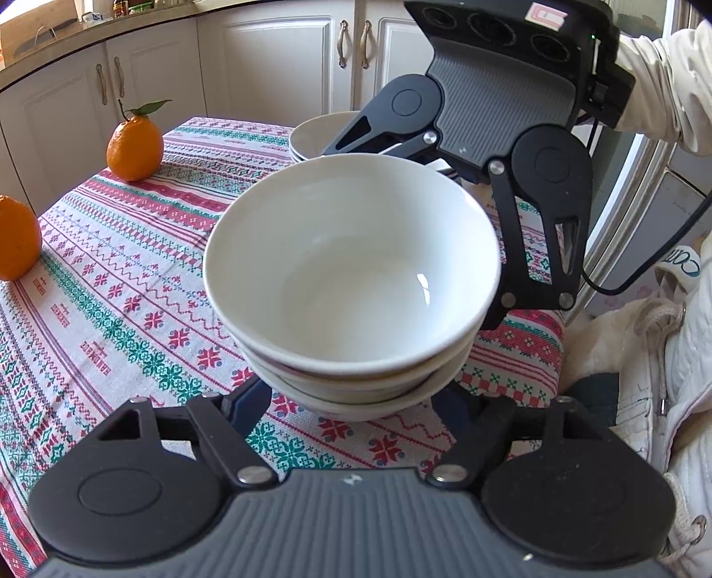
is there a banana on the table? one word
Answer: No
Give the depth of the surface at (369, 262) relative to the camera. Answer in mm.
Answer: 153 mm
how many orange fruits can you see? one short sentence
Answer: There are two orange fruits.
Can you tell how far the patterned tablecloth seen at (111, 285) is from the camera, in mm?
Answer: 211 mm
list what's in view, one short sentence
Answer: White bowls, orange fruits, a patterned tablecloth, two black grippers, white cabinets and part of a person in light clothing.
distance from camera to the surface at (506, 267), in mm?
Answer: 136 mm
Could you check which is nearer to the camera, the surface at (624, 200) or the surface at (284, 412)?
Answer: the surface at (284, 412)
